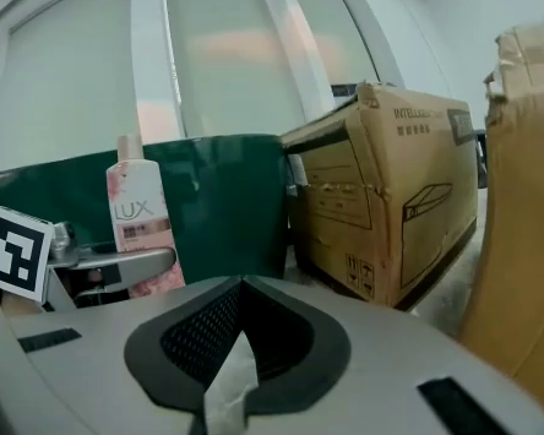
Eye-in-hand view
Q: Depth-wise, the bottle at [136, 221] or point [215, 314]: which comes first?
A: point [215, 314]
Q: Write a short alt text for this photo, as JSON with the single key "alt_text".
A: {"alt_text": "Wide-angle view from a gripper camera showing a LUX bottle on the left and cardboard boxes on the right, with a green panel behind."}
Q: I need to know which is nearer the camera, point [140, 129] or point [403, 68].
A: point [140, 129]
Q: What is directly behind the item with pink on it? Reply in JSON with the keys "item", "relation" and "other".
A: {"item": "dark green panel", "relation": "behind", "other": "pink and white bottle"}
Q: Point [295, 12] is how far from the camera?
A: 721 mm
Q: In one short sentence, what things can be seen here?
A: A LUX bottle, a black and white marker, cardboard boxes, a green panel and parts of a gripper can be seen.
